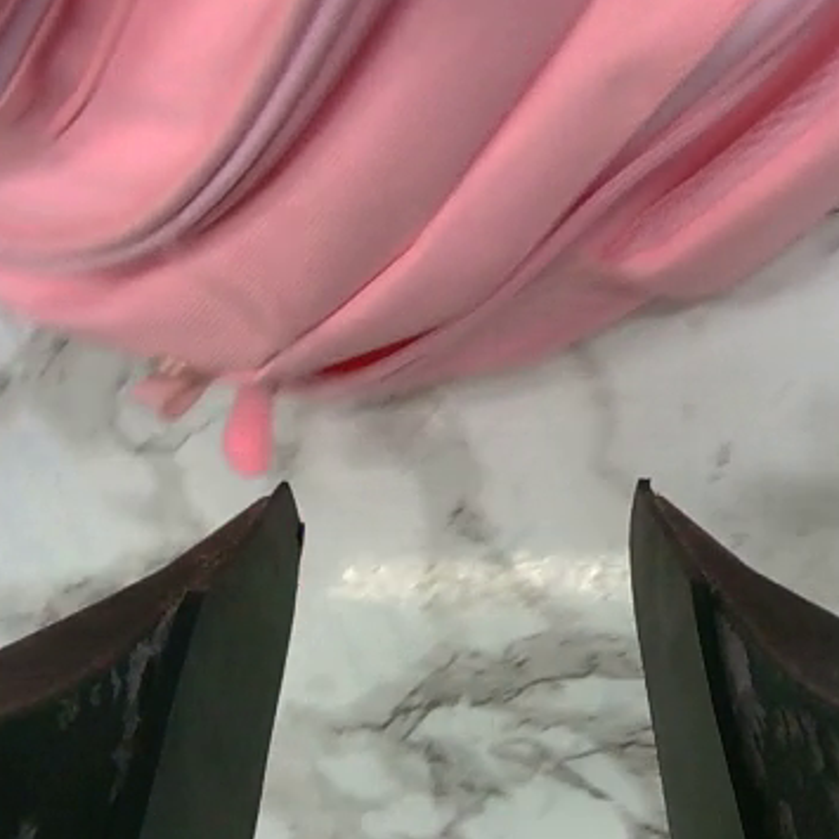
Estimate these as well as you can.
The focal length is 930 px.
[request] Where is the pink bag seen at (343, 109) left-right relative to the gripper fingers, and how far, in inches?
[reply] Left 0.7in.
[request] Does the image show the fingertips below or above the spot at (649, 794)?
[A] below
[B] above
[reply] [B]
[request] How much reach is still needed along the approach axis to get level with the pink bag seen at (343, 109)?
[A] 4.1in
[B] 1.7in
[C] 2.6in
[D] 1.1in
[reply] [B]
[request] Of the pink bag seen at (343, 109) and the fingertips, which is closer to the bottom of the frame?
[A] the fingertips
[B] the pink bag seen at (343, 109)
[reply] [A]
